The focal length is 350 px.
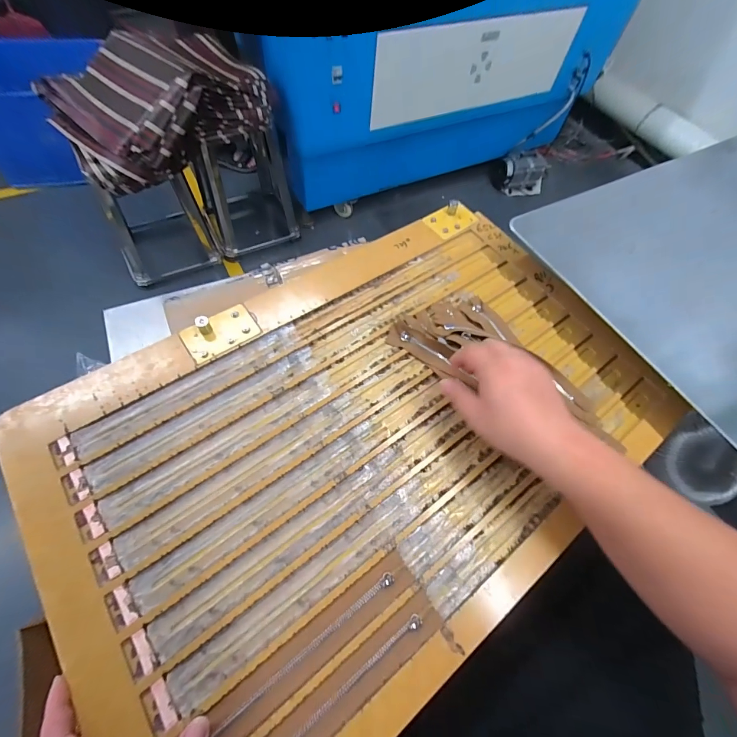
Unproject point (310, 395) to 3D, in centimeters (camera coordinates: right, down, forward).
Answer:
(-6.9, 3.2, 41.5)

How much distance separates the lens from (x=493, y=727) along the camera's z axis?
347 mm

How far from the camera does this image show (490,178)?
6.057 ft

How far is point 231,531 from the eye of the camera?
1.114 feet

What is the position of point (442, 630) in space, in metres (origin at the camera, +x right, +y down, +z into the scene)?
(0.066, 0.235, 0.314)

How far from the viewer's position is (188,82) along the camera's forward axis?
94.9 centimetres

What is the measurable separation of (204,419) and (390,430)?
0.21 meters

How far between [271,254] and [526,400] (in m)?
1.47

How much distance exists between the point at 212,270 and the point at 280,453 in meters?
1.33

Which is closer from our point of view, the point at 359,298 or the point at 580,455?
the point at 580,455

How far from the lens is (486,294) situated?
51.6cm

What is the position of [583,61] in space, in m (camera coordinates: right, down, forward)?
(0.935, -1.332, 1.522)

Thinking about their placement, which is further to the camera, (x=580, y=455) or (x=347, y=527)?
(x=347, y=527)

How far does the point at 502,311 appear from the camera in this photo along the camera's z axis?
1.659 ft

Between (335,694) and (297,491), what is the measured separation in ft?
0.54

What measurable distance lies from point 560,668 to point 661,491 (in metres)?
0.23

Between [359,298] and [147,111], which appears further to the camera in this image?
[147,111]

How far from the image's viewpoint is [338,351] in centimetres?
44.8

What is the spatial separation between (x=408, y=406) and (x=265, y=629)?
25.5 centimetres

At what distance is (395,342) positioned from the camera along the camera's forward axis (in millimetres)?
459

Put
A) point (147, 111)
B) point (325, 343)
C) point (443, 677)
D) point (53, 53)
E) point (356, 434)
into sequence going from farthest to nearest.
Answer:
point (53, 53) > point (147, 111) > point (325, 343) > point (356, 434) > point (443, 677)

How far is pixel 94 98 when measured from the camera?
39.97 inches

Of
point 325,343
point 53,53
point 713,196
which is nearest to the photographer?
point 325,343
